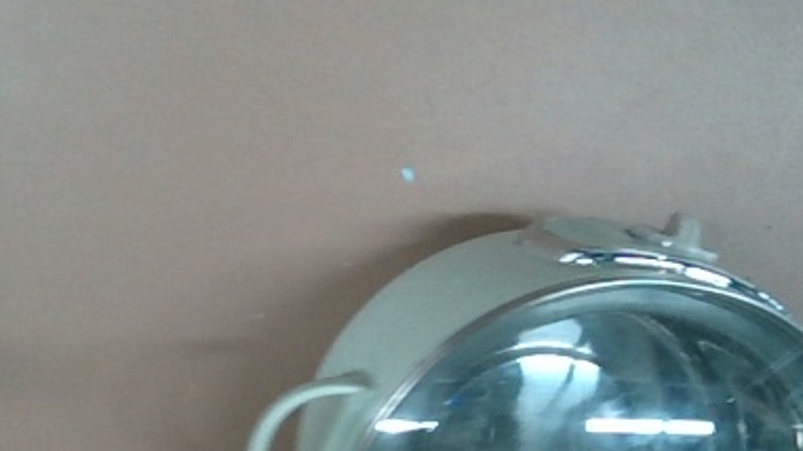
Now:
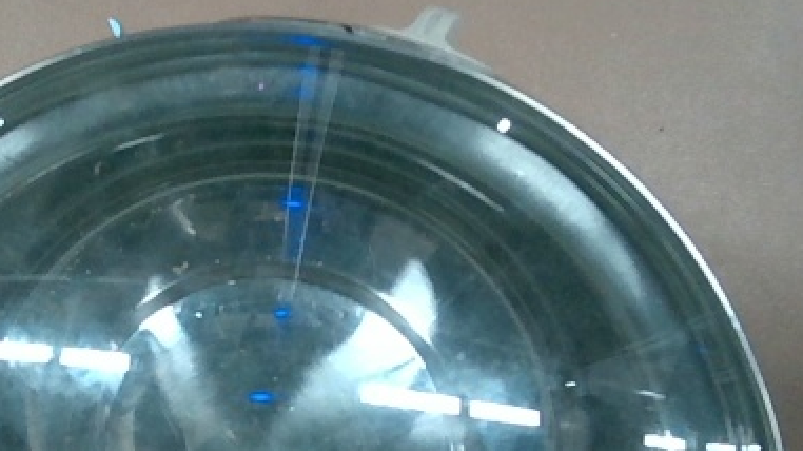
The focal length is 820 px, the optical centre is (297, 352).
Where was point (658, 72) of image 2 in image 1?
[770, 190]
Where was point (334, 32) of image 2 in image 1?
[680, 280]
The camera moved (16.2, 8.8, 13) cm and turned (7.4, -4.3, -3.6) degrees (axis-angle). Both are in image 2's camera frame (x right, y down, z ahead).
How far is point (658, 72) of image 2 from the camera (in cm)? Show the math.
Same point in image 1: (770, 190)
Lens distortion: small
Corrected for the turn = (770, 190) rotated by (-7.4, 4.3, 3.6) degrees = (854, 326)
Parallax in y = 326 − 72 = 254 px
Pixels from centre = 326 − 352 = -26 px
Depth = (focal length × move down − pixels from centre × move ahead) / parallax = (820 × 8.8 − (-26) × 13) / 254 = (7216 − (-338)) / 254 = 7554 / 254 = 29.7 cm
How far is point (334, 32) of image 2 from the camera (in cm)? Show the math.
Same point in image 1: (680, 280)
Lens distortion: small
Corrected for the turn = (680, 280) rotated by (-7.4, 4.3, 3.6) degrees = (758, 412)
Parallax in x = 758 − 334 = 424 px
Pixels from centre = 758 − 297 = 461 px
Depth = (focal length × move right − pixels from centre × move ahead) / parallax = (820 × 16.2 − 461 × 13) / 424 = (13284 − 5993) / 424 = 7291 / 424 = 17.2 cm
